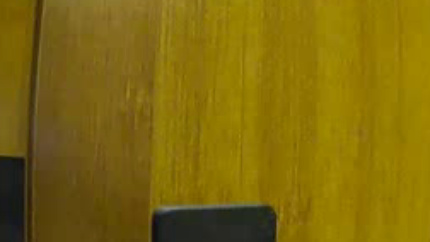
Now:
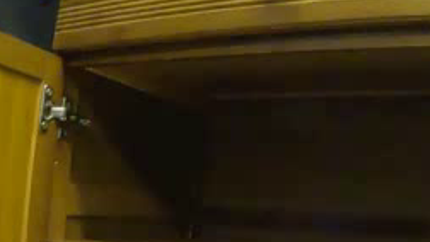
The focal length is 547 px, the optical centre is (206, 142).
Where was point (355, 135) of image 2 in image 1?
hidden
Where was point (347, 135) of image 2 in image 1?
hidden
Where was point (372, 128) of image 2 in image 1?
hidden
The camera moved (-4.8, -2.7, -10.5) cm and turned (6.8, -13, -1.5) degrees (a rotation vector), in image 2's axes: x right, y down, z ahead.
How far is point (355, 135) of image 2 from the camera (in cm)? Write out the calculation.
Same point in image 1: hidden, so can't triangulate
Depth by eye ≈ 77.9 cm
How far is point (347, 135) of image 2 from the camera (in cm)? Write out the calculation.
Same point in image 1: hidden, so can't triangulate
Depth by eye ≈ 78.5 cm
